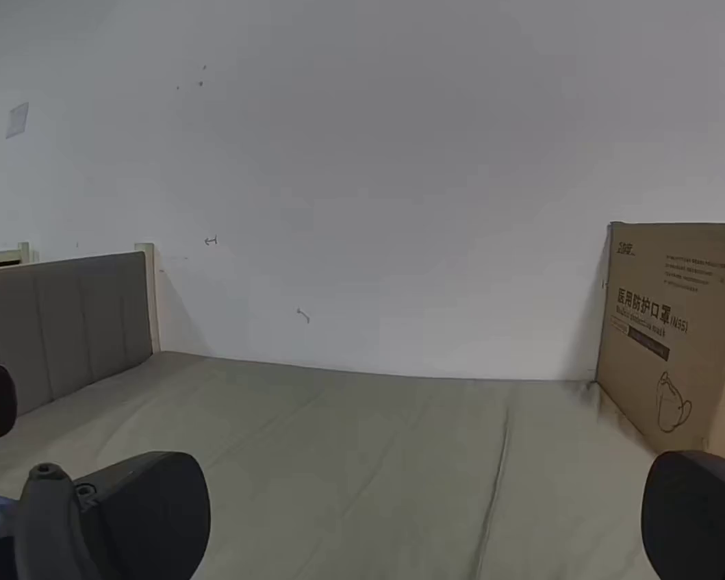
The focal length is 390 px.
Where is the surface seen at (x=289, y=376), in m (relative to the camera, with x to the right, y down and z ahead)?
(-0.220, 0.258, 1.140)

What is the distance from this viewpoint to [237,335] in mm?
1275

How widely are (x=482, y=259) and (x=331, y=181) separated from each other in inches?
19.69

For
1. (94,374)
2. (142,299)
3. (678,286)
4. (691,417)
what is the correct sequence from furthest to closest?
(142,299) → (94,374) → (678,286) → (691,417)

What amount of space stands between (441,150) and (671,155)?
744 millimetres

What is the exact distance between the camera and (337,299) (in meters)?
1.184

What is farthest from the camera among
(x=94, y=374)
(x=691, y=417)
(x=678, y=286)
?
(x=94, y=374)

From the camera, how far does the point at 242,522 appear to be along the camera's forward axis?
518mm

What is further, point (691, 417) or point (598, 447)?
point (598, 447)

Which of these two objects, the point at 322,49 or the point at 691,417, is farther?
the point at 322,49

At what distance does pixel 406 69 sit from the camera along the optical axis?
3.385 feet

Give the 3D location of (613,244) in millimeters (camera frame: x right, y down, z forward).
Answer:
(727, -129, 965)

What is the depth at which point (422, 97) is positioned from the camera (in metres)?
1.037

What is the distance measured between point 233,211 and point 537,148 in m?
0.961

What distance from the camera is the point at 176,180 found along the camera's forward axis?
123.9cm

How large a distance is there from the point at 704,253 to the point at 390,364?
35.46 inches

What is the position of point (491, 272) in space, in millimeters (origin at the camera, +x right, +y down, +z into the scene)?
(373, -49, 1079)

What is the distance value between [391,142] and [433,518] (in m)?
0.956

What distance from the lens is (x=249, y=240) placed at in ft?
3.979

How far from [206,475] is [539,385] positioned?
35.22 inches

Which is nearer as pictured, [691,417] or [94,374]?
[691,417]

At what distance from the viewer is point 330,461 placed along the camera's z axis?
27.75 inches

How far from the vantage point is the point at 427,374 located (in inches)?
45.86
